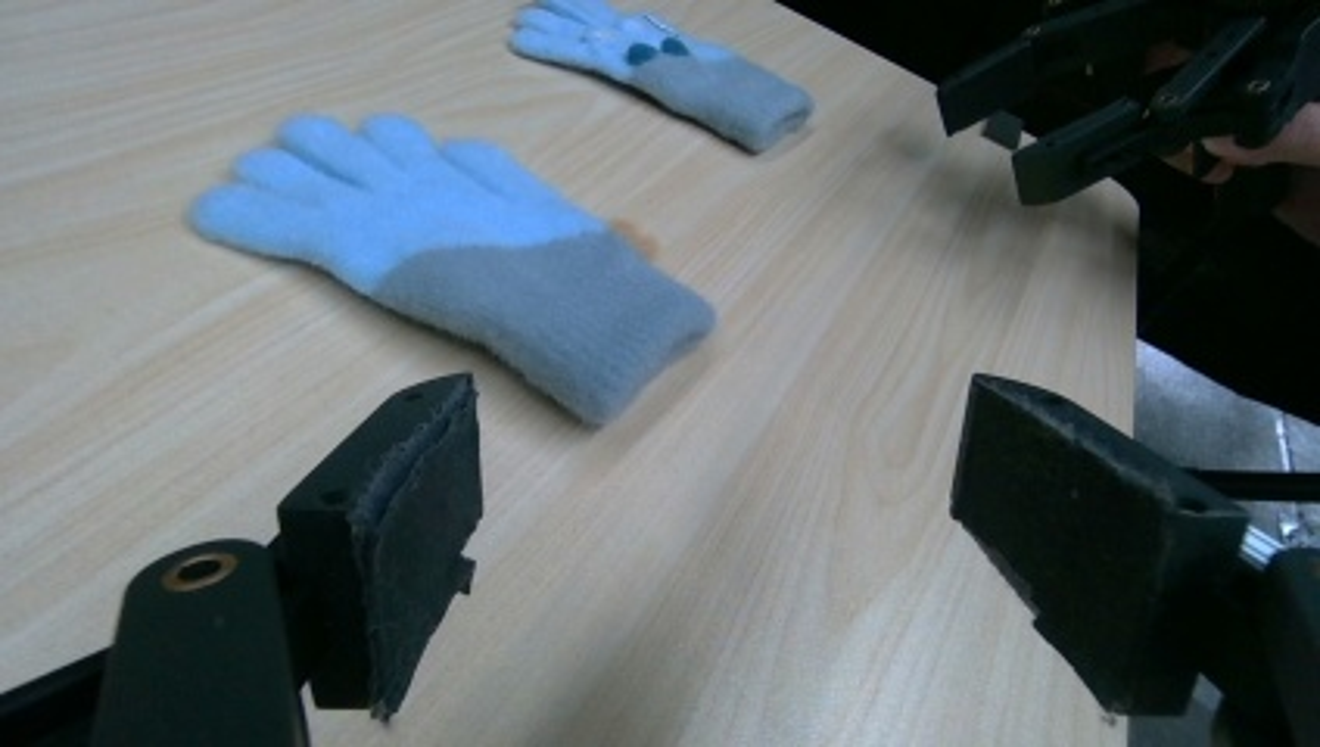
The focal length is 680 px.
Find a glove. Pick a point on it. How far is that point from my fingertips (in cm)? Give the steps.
Where the fingertips would meet: at (717, 418), depth ≈ 11.4 cm
Glove: at (424, 219), depth ≈ 18.1 cm
Ahead = object depth − fingertip depth = 18.1 − 11.4 = 6.7 cm
Right of the fingertips ≈ -7.3 cm
Down from the fingertips ≈ -4.9 cm
Total distance = √(ahead² + right² + down²) = √(6.7² + (-7.3)² + (-4.9)²) = 11.1 cm
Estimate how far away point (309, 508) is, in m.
0.06
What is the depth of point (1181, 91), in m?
0.22
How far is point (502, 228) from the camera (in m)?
0.19
